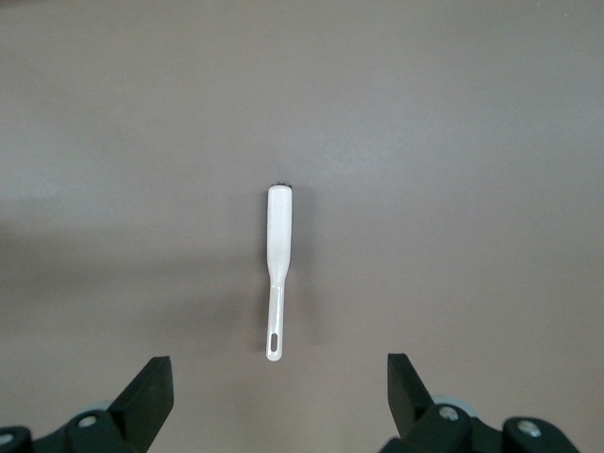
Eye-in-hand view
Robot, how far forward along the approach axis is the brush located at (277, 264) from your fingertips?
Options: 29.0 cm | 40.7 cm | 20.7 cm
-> 40.7 cm
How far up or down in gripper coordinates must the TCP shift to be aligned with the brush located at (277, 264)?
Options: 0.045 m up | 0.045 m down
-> 0.045 m down
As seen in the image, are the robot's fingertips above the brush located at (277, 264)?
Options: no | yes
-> no
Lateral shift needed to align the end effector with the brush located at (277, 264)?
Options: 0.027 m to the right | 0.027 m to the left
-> 0.027 m to the left
